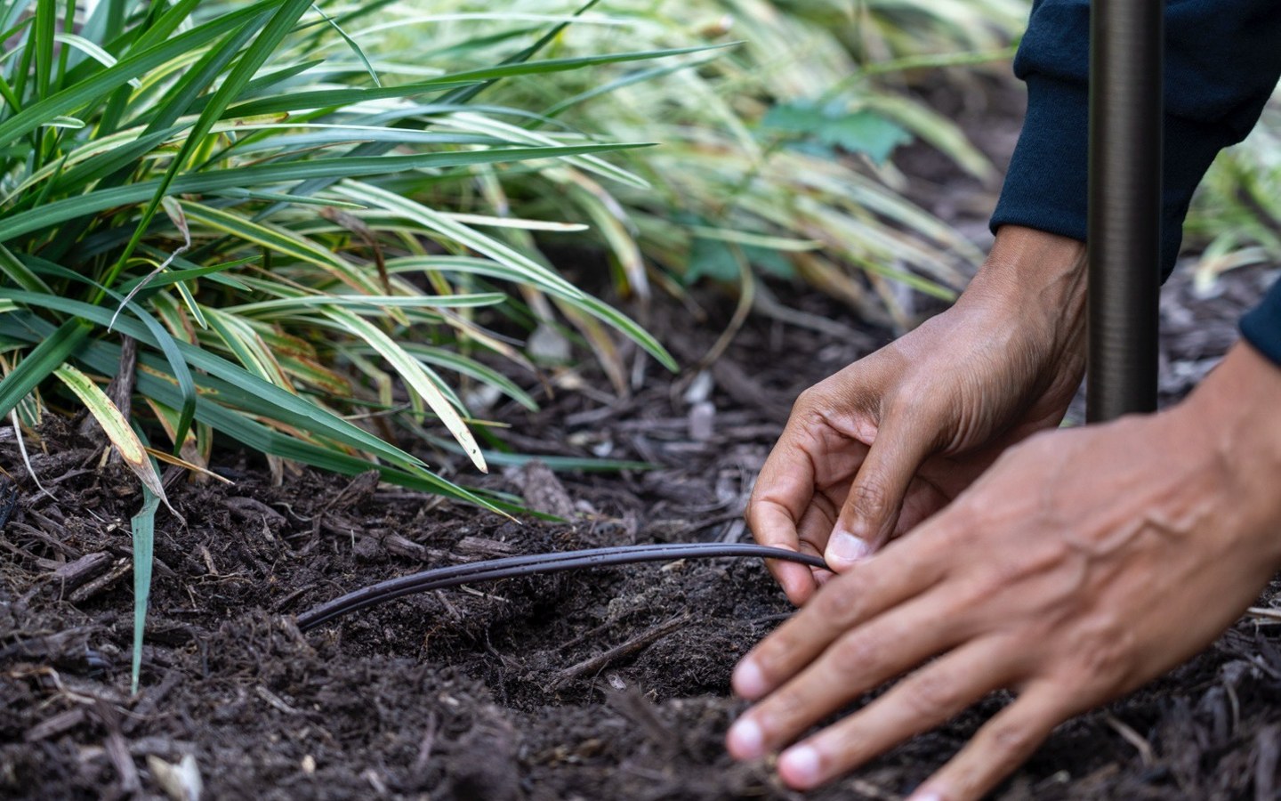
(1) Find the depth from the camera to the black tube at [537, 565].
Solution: 28.6 inches
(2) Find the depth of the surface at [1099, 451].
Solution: 23.4 inches
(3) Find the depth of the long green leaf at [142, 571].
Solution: 27.6 inches
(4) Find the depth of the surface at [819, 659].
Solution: 24.1 inches
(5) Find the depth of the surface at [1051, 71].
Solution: 31.0 inches
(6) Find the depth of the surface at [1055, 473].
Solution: 23.5 inches
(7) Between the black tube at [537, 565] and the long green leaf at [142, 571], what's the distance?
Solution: 6.7 inches
